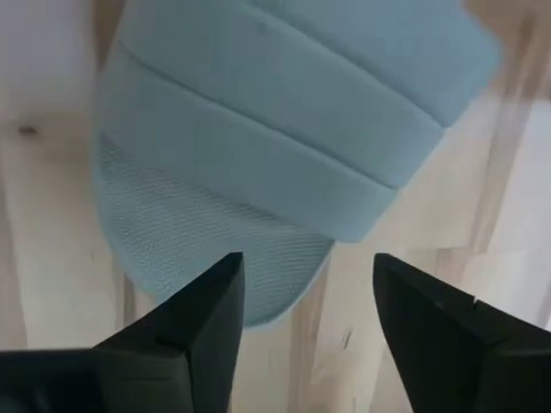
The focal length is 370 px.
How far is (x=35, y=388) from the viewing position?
1.43 inches

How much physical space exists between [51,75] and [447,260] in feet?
0.648

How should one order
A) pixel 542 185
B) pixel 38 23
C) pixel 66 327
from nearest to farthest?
pixel 38 23 → pixel 66 327 → pixel 542 185

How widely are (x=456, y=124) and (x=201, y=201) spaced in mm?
123

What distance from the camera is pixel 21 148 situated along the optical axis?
0.411ft

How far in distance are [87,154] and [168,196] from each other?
0.031 metres

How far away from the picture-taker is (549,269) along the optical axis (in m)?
0.230

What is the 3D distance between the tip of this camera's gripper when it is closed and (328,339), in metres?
0.099

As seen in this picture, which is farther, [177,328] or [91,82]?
[91,82]

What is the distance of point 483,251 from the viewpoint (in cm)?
20.8

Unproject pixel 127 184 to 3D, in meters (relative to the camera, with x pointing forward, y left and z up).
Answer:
(0.133, 0.052, 0.008)

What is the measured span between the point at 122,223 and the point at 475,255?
182 mm

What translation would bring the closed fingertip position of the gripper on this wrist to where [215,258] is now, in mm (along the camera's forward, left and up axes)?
(43, 37, -3)

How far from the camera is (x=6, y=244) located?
0.437 ft

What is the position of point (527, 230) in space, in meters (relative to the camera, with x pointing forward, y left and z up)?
(0.212, -0.146, -0.014)

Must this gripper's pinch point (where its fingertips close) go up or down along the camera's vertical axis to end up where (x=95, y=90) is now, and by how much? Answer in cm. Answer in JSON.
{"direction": "up", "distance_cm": 5.7}

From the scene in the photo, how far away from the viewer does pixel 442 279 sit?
0.205m

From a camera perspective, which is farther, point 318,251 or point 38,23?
point 318,251

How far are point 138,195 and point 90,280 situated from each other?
41 millimetres

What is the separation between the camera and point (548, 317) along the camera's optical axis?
0.245 meters

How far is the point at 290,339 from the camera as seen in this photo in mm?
185

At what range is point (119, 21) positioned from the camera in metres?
0.114

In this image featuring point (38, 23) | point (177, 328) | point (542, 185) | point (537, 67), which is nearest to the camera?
point (177, 328)

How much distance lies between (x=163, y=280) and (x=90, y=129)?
0.204ft

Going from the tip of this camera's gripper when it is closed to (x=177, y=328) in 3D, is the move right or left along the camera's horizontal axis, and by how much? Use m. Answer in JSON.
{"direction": "left", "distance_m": 0.029}

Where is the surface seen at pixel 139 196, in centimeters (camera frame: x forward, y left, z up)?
(13.5, 4.9, 0.4)

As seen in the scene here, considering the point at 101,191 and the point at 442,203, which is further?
the point at 442,203
